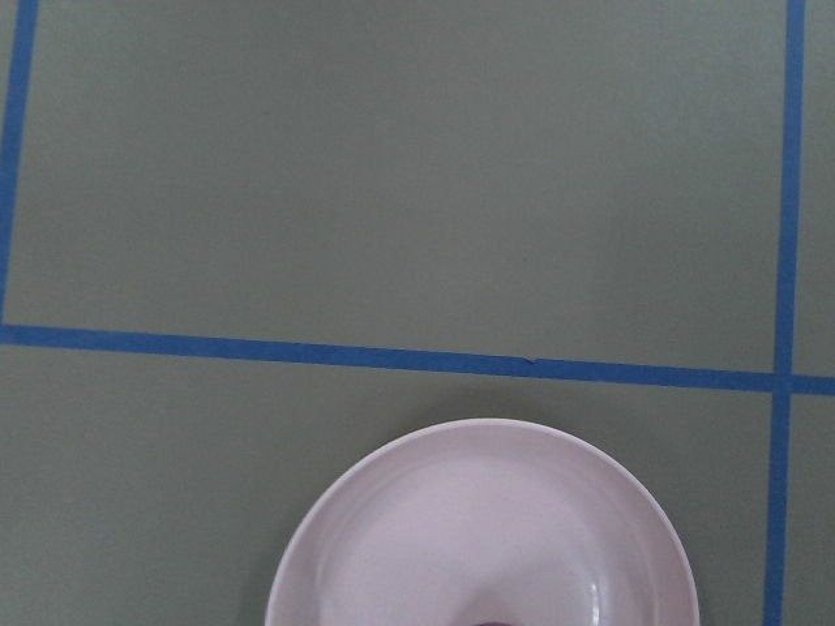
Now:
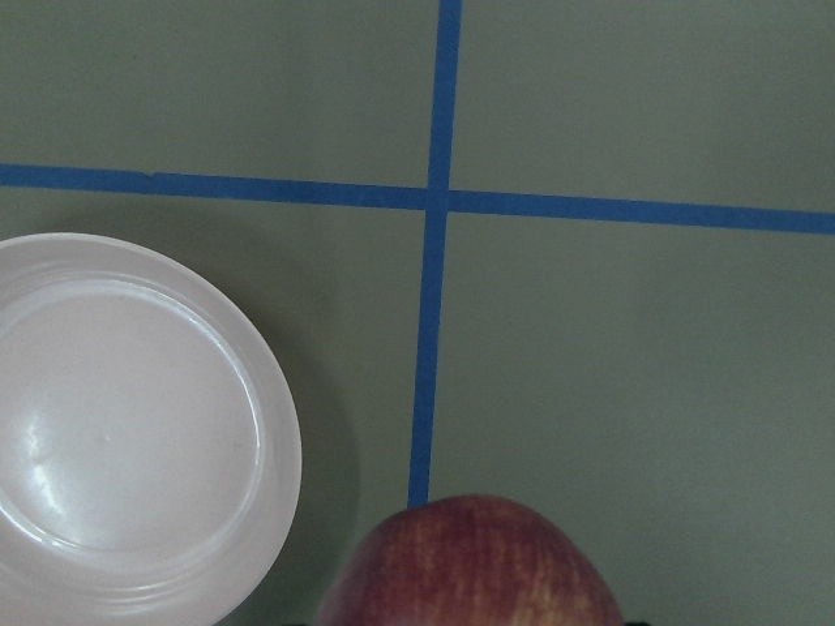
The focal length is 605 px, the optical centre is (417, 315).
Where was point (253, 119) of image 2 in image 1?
[625, 313]
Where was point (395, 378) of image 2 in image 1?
[748, 549]
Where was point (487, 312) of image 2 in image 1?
[827, 484]
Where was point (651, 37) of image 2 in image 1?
out of view
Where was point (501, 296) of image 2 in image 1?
out of view
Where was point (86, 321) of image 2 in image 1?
[467, 496]
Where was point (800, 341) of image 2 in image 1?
out of view
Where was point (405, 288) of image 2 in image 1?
[755, 463]
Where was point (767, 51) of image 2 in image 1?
out of view
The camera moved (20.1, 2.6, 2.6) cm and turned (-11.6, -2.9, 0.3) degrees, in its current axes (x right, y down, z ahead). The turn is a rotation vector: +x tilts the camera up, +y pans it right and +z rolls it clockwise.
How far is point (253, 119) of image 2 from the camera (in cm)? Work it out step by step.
Same point in image 1: (625, 313)
Lens distortion: small
Without the rotation = (625, 313) rotated by (11.6, 2.9, -0.3) degrees = (665, 186)
Disparity in x = 665 - 253 = 412 px
Pixels from centre = 665 - 417 = 248 px
Depth = (focal length * move right - pixels from centre * move ahead) / disparity = (605 * 20.1 - 248 * 2.6) / 412 = (12160.5 - 644.8) / 412 = 11515.7 / 412 = 28.0 cm
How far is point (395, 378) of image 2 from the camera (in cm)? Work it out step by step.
Same point in image 1: (748, 549)
Lens distortion: small
Without the rotation = (748, 549) rotated by (11.6, 2.9, -0.3) degrees = (770, 420)
Disparity in x = 770 - 395 = 375 px
Pixels from centre = 770 - 417 = 353 px
Depth = (focal length * move right - pixels from centre * move ahead) / disparity = (605 * 20.1 - 353 * 2.6) / 375 = (12160.5 - 917.8) / 375 = 11242.7 / 375 = 30.0 cm
